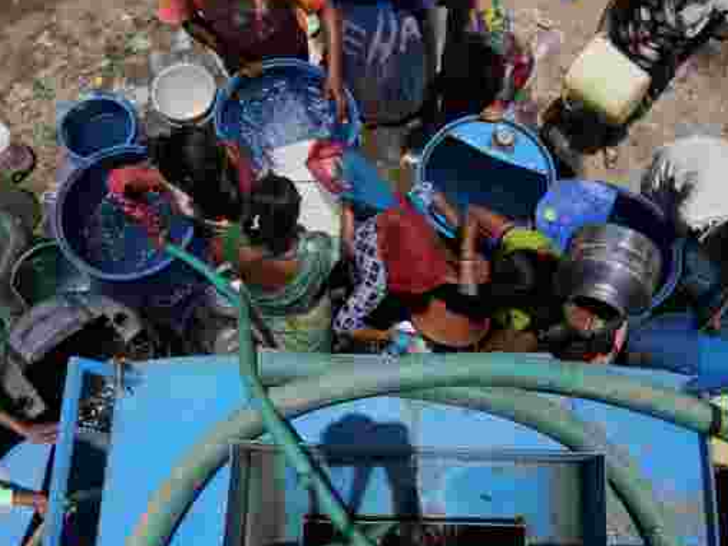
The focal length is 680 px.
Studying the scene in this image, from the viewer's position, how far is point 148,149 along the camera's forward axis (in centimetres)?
507

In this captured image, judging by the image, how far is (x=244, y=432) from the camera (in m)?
2.99

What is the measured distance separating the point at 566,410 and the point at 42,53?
20.2 feet

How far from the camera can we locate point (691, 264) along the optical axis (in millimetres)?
4369

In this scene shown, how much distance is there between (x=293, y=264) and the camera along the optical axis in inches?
146

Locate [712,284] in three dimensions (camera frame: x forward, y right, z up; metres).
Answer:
(4.30, 2.34, -0.08)

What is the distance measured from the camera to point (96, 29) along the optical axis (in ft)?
22.8

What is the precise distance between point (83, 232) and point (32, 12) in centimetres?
301

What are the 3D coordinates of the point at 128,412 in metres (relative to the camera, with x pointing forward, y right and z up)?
(3.47, -1.13, -0.69)

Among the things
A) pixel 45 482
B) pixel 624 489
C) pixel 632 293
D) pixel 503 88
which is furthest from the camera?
pixel 503 88

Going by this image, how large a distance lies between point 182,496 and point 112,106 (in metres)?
3.76

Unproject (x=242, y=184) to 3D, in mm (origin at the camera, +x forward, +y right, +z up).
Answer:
(4014, -664, 497)

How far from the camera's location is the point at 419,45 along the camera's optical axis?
17.1ft

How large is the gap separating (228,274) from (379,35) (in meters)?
2.20

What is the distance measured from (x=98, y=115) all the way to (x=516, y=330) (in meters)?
3.80

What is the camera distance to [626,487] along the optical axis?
2832 millimetres

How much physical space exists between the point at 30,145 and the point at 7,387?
2569 millimetres

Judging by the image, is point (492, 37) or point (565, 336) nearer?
point (565, 336)

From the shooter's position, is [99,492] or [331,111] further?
[331,111]

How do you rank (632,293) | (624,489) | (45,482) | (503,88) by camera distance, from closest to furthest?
(624,489), (632,293), (45,482), (503,88)

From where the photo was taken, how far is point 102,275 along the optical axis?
4755 mm

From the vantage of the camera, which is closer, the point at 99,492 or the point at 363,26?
the point at 99,492

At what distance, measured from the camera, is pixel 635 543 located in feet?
9.55
